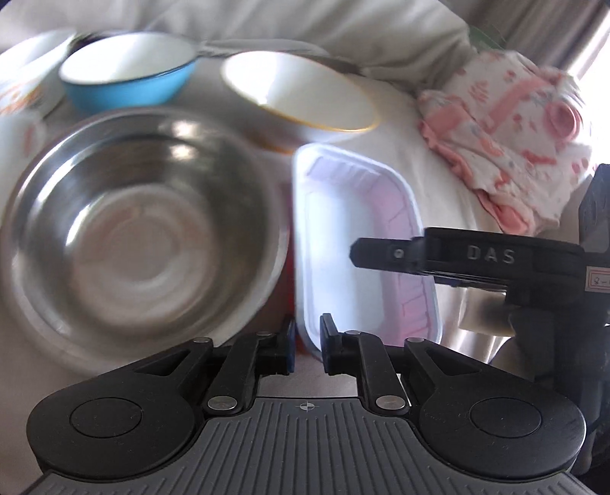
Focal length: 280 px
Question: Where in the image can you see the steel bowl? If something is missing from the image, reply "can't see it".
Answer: (141, 229)

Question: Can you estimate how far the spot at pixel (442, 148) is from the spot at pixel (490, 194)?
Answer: Approx. 115 mm

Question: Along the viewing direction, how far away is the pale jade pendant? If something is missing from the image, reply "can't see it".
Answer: can't see it

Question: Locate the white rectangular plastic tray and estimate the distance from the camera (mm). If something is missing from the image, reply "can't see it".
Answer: (362, 229), 274 mm

